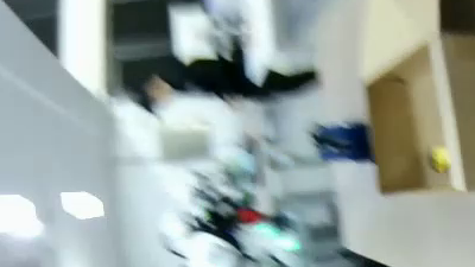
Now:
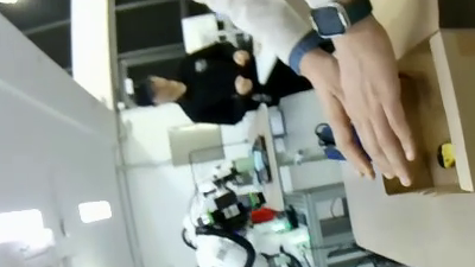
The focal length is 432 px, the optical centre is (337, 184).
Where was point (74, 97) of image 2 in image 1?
[68, 88]
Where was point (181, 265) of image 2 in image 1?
[167, 264]
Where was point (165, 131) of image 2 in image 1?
[156, 127]
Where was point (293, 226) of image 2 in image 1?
[282, 231]
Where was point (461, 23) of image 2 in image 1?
[459, 29]
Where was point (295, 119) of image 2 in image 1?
[287, 125]
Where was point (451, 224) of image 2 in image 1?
[441, 226]
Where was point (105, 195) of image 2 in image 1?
[94, 189]
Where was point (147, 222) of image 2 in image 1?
[135, 219]
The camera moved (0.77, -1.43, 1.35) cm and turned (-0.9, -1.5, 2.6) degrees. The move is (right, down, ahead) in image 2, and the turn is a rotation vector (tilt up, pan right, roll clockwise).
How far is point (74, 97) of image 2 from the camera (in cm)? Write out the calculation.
Same point in image 1: (68, 88)
Lens distortion: too large to triangulate
Depth ~ 387.0 cm
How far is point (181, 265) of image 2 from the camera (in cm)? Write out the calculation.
Same point in image 1: (167, 264)
Lens distortion: too large to triangulate
Depth ~ 582.5 cm
